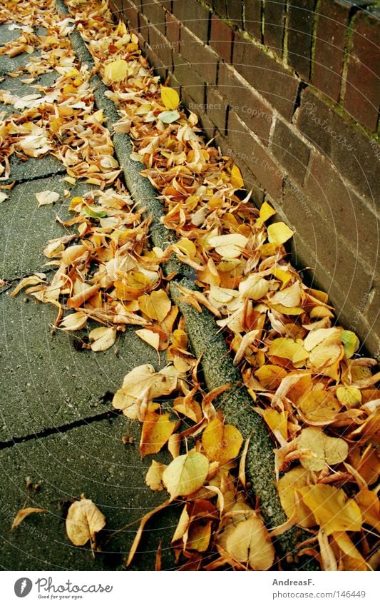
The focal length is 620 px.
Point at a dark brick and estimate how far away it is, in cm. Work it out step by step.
Pixel: (324, 249)
Opposite edges: (285, 185), (359, 303)
Apparent size = √((359 - 285)² + (303 - 185)²) = 139 px
Real size ≈ 19.9 cm
Distance = focal length · real size / apparent size = 620 · 19.9 / 139 = 88.8 cm
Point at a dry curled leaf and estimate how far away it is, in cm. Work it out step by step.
Pixel: (83, 522)
Opposite edges: (80, 544), (87, 499)
Apparent size = √((87 - 80)² + (544 - 499)²) = 46 px
Real size ≈ 5.4 cm
Distance = focal length · real size / apparent size = 620 · 5.4 / 46 = 72.8 cm
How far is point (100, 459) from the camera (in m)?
0.782
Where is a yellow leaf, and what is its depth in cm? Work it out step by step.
Pixel: (332, 508)
Opposite edges: (299, 488), (361, 527)
Apparent size = √((361 - 299)² + (527 - 488)²) = 73 px
Real size ≈ 7.9 cm
Distance = focal length · real size / apparent size = 620 · 7.9 / 73 = 67.1 cm
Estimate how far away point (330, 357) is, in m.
0.800
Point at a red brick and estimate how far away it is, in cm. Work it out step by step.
Pixel: (343, 209)
Opposite edges: (312, 155), (378, 262)
Apparent size = √((378 - 312)² + (262 - 155)²) = 126 px
Real size ≈ 16.3 cm
Distance = focal length · real size / apparent size = 620 · 16.3 / 126 = 80.2 cm
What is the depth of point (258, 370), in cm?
80.4
